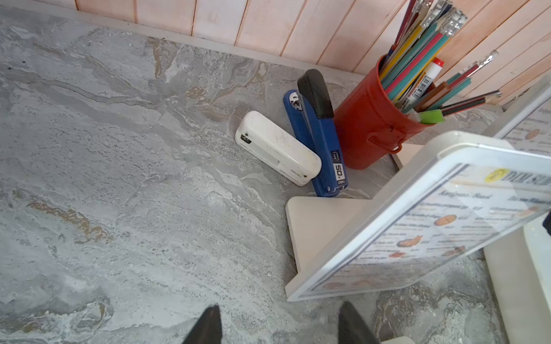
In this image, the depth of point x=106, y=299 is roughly 8.9 in.
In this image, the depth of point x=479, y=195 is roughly 6.8 in.
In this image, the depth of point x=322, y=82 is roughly 13.1 in.
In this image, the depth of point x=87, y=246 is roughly 9.2 in.
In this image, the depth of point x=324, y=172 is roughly 12.7 in.
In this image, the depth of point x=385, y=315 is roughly 12.4 in.
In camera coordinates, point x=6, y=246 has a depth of 8.5 in.
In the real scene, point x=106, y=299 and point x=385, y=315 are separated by 11.3 in, point to point.
